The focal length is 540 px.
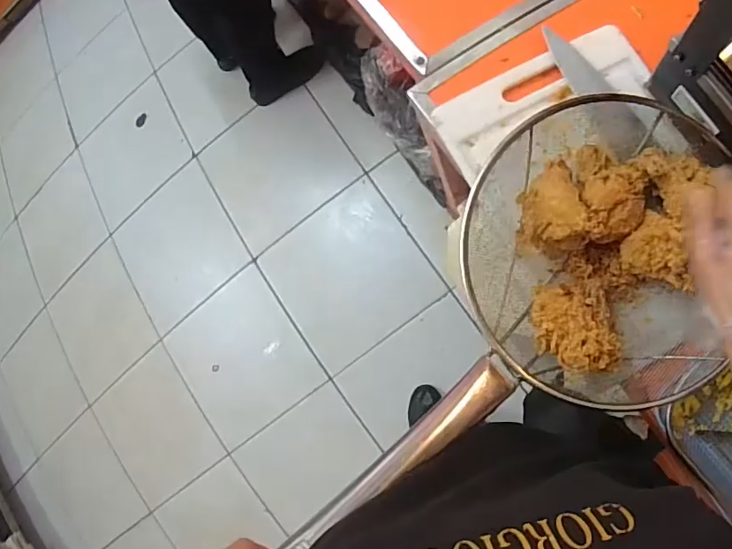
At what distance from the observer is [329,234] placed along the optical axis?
5.045ft

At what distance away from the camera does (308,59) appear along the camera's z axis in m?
1.540

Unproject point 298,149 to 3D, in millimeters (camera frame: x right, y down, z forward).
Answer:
(-209, -368, 1582)

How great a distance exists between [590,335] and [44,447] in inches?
77.14

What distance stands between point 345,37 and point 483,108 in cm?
100.6

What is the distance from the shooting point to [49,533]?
1.591 meters

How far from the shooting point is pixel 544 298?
47.0cm

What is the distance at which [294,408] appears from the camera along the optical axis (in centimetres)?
149.4

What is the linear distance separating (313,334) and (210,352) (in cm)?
33.2

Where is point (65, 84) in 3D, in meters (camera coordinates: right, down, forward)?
(-1.259, -0.730, 1.850)

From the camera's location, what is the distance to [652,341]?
0.468 metres

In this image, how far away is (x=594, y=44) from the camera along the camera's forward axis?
53.3 centimetres

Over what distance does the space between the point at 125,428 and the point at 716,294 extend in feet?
5.640

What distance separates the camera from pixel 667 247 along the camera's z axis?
0.435m

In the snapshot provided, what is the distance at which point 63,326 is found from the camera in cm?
170.5

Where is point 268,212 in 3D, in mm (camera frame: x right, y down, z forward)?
(-295, -182, 1592)

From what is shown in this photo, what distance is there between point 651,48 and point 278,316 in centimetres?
122.8
